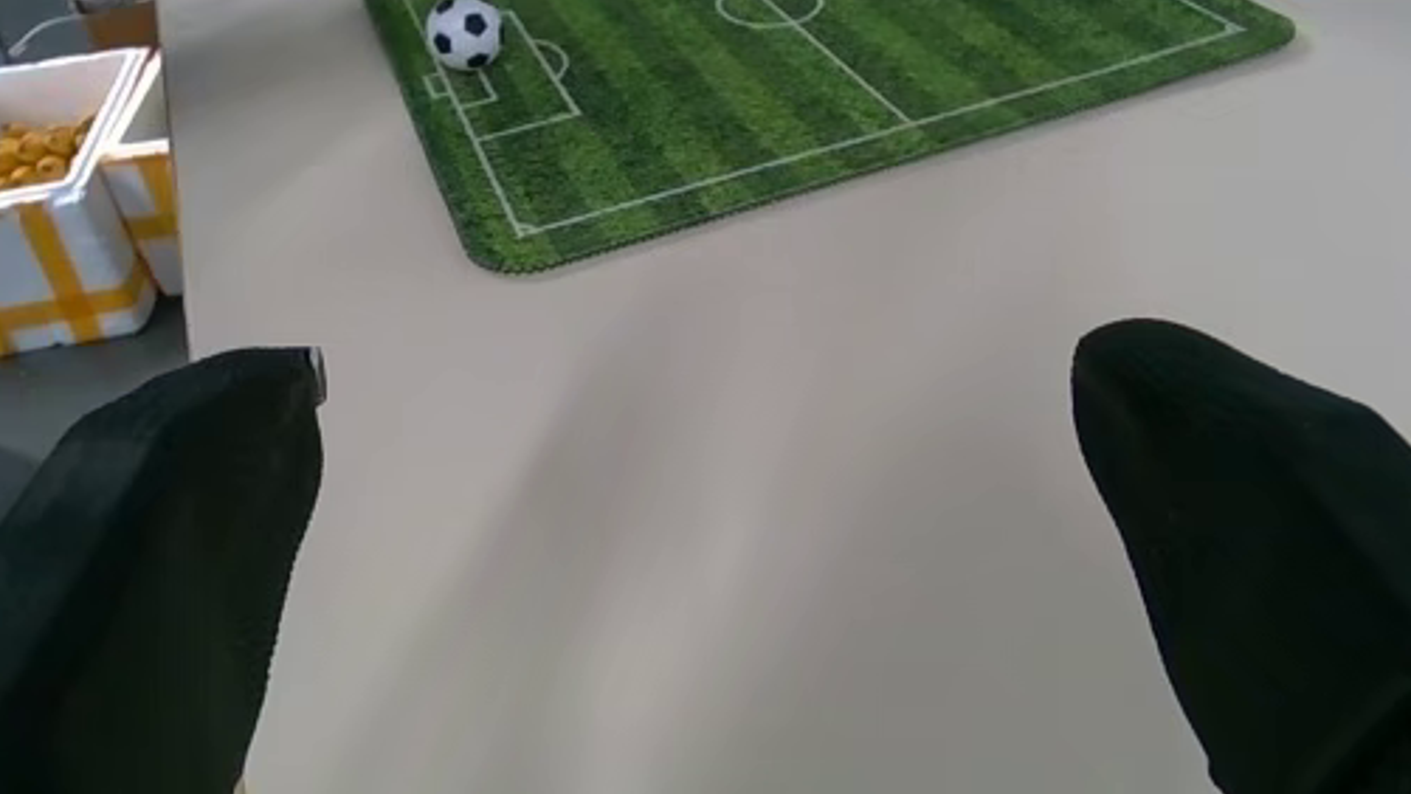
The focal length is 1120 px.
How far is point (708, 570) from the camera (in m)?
0.179
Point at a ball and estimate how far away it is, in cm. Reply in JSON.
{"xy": [463, 21], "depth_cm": 32.0}
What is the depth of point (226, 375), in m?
0.084
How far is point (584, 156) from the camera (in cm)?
28.2
